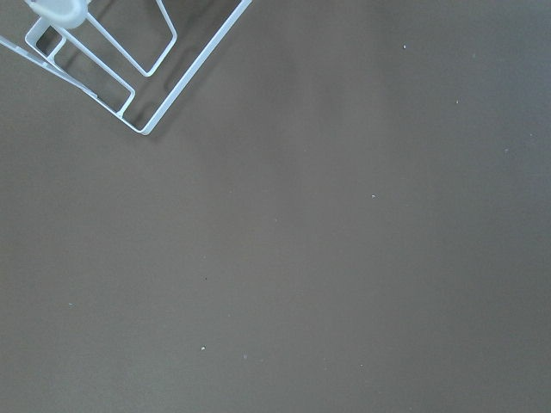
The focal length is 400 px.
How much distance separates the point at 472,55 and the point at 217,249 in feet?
0.912

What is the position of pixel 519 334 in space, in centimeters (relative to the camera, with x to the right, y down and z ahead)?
(21.4, 11.0, 35.0)

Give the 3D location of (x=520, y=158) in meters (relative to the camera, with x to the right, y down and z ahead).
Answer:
(0.212, -0.044, 0.346)

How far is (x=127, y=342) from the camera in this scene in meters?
0.355

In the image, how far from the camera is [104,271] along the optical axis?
354 millimetres

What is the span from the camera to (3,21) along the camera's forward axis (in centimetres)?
34.9

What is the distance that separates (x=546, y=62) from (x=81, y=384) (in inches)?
19.57

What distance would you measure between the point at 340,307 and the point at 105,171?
0.239 m

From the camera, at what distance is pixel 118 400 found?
0.356 meters

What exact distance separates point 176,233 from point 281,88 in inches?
6.17

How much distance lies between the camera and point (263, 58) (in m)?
0.348

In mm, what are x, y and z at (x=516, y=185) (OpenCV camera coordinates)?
(208, -20, 347)

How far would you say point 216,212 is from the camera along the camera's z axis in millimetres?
351

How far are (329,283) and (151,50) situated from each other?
0.256 meters

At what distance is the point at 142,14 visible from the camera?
13.71 inches

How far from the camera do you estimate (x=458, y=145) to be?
347 mm

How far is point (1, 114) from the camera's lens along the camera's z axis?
352 mm

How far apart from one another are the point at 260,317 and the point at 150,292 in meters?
0.100
